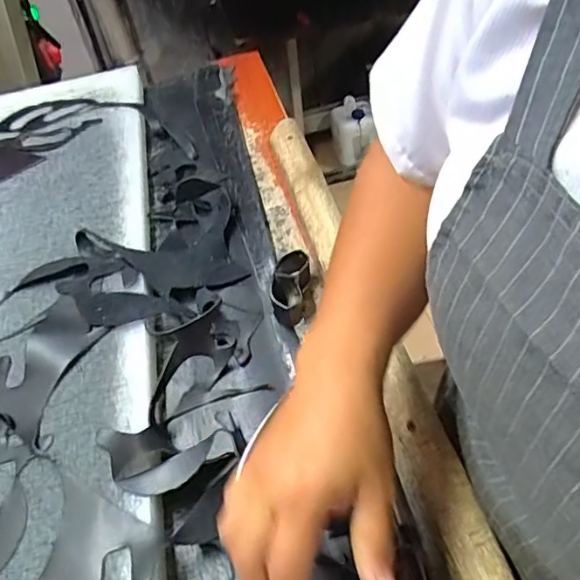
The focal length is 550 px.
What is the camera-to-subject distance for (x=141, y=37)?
2179 mm

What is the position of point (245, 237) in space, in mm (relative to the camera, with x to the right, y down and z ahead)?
(-53, -63, 657)

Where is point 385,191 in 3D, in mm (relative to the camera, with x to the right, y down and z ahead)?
(68, -70, 397)

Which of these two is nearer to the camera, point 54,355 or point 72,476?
point 72,476

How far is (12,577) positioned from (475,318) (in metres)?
0.378

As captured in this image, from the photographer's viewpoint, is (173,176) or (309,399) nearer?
(309,399)

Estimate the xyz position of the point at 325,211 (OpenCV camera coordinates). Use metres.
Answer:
(0.039, -0.087, 0.615)

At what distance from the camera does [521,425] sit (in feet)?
0.788

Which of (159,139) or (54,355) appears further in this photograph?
(159,139)

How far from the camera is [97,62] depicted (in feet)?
7.067

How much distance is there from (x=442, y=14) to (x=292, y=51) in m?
2.022

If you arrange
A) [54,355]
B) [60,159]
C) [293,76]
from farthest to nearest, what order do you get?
[293,76] > [60,159] > [54,355]

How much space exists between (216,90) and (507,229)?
76.9 cm

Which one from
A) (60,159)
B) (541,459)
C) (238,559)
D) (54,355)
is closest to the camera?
(541,459)

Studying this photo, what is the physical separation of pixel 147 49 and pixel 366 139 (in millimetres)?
946

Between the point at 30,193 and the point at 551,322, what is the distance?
68.9 centimetres

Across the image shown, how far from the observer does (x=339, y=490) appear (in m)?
0.296

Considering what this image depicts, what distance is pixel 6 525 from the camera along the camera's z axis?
1.413ft

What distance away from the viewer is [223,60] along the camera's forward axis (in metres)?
0.945

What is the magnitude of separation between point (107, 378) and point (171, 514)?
0.453ft

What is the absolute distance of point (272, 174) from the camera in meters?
0.736

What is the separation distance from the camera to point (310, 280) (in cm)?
59.0

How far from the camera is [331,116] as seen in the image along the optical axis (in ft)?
7.529
